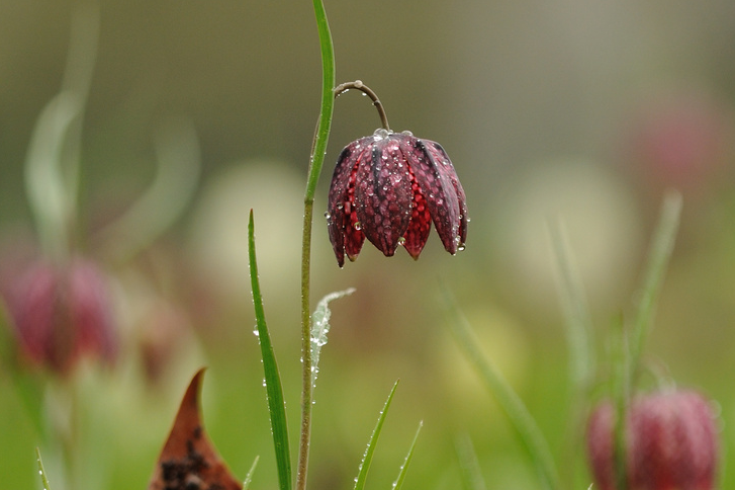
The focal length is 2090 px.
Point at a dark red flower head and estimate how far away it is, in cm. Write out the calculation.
Pixel: (393, 196)
Endpoints: (328, 197), (462, 194)
Apparent size = √((462 - 328)² + (197 - 194)²) = 134 px
Real size ≈ 3.2 cm
Distance = focal length × real size / apparent size = 2090 × 3.2 / 134 = 49.9 cm
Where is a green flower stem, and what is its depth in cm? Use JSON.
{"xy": [303, 463], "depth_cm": 48.2}
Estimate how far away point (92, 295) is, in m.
0.759
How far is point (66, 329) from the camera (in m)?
0.748
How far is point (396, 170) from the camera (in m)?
0.496
